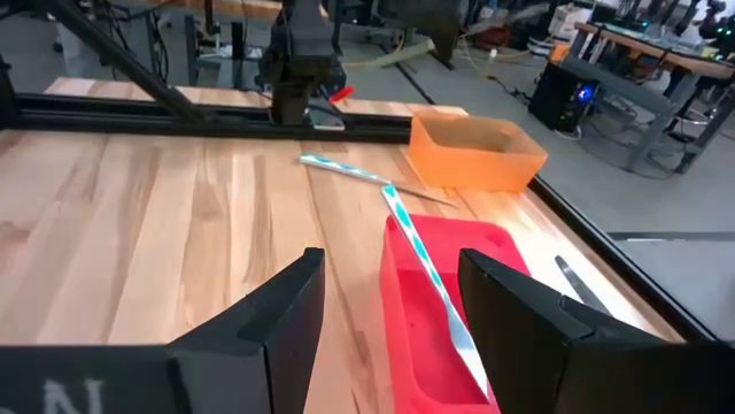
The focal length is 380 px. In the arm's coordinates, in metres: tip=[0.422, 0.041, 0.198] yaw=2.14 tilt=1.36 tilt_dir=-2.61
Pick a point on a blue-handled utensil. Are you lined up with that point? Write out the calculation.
Blue-handled utensil: at (404, 220)
Spot straight below the gripper: below the picture
Offset right in the picture ~ 0.044 m
Offset up in the picture ~ 0.201 m
Picture right, in the arm's axes = (cos(yaw), sin(yaw)) = (cos(2.14), sin(2.14)) = (-0.539, 0.842)
Picture up, in the arm's axes = (-sin(yaw), cos(yaw)) = (-0.842, -0.539)
Move = offset right * picture right + offset up * picture up = 0.044 * (-0.539, 0.842) + 0.201 * (-0.842, -0.539) = (-0.193, -0.071) m
Target = tip + move = (0.422, 0.041) + (-0.193, -0.071) = (0.229, -0.030) m
Length of the move = sqrt((-0.193)**2 + (-0.071)**2) = 0.206 m
Lined up (within 0.02 m)? 0.206 >= 0.02, so no
